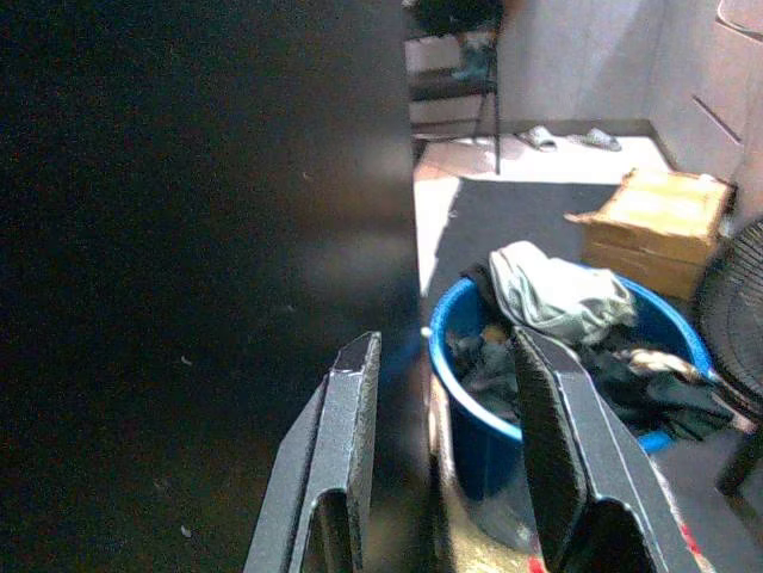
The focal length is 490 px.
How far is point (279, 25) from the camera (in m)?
0.180
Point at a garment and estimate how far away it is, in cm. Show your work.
Location: (554, 293)
Edges: (489, 272), (633, 323)
Apparent size = sqrt((633 - 489)^2 + (323 - 272)^2) = 153 px
Real size ≈ 19.7 cm
Distance from the camera = focal length * real size / apparent size = 490 * 19.7 / 153 = 63.1 cm
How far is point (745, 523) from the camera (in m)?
0.810
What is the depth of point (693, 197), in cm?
127.9
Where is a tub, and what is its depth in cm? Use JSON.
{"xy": [472, 405], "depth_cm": 49.2}
